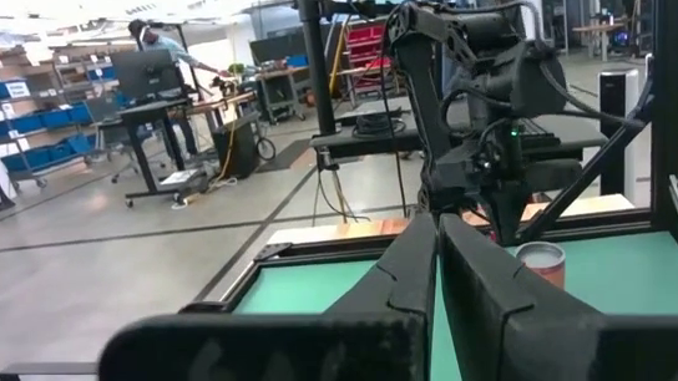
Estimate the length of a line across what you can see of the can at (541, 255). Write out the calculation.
Real size ≈ 6.4 cm
Edges: (524, 244), (563, 270)
Apparent size = √((563 - 524)² + (270 - 244)²) = 47 px
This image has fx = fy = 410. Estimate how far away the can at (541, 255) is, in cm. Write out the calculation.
Depth = focal length × real size / apparent size = 410 × 6.4 / 47 = 55.8 cm
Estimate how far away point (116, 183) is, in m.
5.024
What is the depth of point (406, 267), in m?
0.073
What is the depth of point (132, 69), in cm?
399.8
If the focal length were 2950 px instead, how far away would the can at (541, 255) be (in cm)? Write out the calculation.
Depth = focal length × real size / apparent size = 2950 × 6.4 / 47 = 401.7 cm
